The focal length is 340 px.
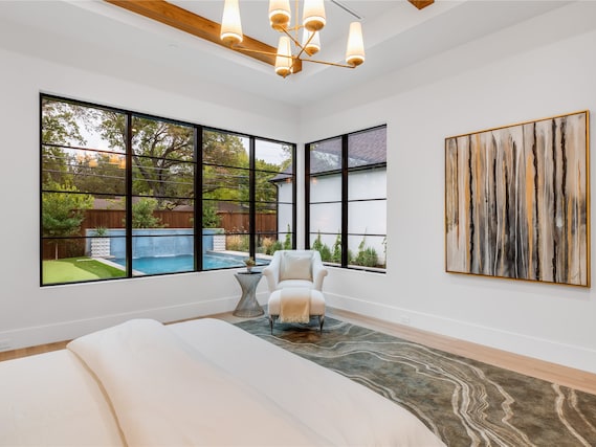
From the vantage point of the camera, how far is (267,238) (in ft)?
17.8

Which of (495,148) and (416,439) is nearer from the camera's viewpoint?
(416,439)

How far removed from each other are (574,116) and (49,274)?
5313mm

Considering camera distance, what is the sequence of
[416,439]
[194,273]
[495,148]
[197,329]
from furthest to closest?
[194,273]
[495,148]
[197,329]
[416,439]

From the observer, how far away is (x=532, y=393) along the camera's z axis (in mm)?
2491

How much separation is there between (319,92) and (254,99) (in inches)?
39.5

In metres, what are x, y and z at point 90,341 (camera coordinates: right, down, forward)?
(-1.08, 0.62, 1.77)

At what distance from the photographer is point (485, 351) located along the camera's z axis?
333cm

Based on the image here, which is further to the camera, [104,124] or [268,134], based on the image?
[268,134]

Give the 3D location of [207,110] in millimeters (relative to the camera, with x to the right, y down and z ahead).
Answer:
(-1237, -1557, 4659)

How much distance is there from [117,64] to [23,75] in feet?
3.01

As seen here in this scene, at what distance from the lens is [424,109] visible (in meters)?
4.03

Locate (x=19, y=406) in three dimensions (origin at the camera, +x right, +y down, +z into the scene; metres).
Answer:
(-1.04, 0.69, 1.27)

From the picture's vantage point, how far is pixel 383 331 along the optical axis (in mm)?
3911

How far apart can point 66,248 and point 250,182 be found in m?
2.52

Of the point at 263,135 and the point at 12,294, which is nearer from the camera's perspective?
the point at 12,294

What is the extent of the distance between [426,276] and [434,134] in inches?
66.1

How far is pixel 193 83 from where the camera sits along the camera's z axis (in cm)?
450

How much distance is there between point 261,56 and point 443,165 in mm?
2575

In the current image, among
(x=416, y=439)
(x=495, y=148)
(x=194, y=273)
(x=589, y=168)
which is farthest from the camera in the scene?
(x=194, y=273)

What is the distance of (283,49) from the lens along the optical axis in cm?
274

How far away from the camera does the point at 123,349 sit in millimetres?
1649

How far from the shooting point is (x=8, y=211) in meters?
3.31
